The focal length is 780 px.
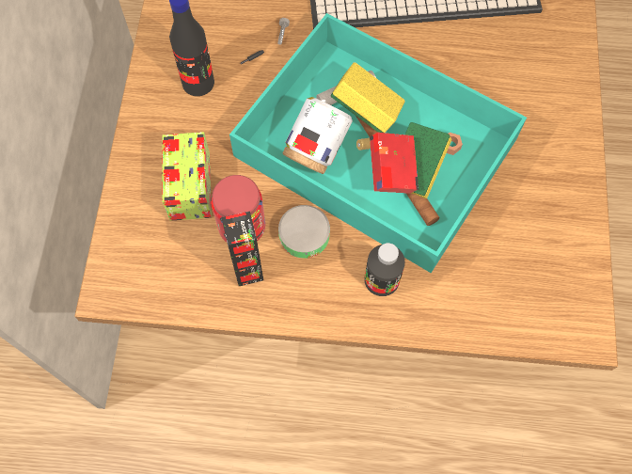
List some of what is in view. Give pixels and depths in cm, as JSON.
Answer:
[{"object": "box", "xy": [243, 247], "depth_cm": 113.2}, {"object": "sponge", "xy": [368, 98], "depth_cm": 131.9}, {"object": "bottle", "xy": [190, 50], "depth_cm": 129.3}]

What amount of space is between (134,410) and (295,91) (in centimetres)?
104.0

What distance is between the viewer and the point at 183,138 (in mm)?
1297

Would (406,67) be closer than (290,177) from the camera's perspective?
No

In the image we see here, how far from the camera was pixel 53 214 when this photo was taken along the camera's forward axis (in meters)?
1.545

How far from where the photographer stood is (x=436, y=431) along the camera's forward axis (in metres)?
2.011

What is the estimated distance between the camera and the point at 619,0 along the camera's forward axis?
8.367ft

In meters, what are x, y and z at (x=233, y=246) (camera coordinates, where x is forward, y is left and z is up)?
(1.121, 0.119, -0.014)

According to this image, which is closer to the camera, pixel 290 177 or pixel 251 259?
pixel 251 259

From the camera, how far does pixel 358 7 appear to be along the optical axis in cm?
147.7

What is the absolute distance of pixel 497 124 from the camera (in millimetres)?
1368

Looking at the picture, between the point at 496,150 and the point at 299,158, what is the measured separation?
355mm

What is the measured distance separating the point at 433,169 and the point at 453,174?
80mm

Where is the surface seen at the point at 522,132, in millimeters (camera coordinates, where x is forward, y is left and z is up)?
(1391, -366, 186)

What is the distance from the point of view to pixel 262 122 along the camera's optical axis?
139.2 centimetres

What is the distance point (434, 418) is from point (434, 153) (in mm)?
957

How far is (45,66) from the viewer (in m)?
1.444
